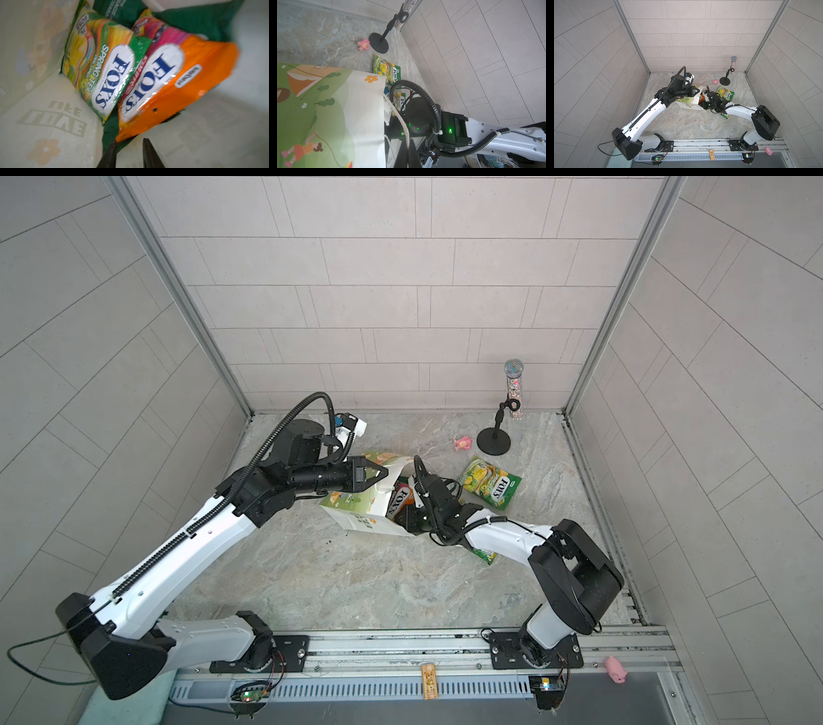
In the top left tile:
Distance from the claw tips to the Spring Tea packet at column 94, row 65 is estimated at 10 centimetres.
